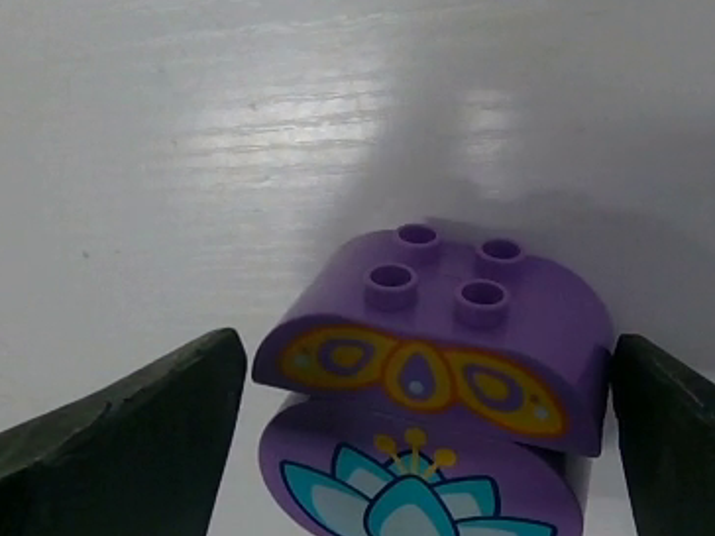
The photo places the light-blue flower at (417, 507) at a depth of 0.132 meters.
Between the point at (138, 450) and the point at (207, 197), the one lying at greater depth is the point at (207, 197).
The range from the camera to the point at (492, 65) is 0.132 meters.
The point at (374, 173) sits 0.150 meters from the camera.
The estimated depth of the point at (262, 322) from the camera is 0.179 meters.
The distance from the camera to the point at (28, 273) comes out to 0.197 meters.
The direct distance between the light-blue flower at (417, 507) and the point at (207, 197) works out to 0.078 meters.
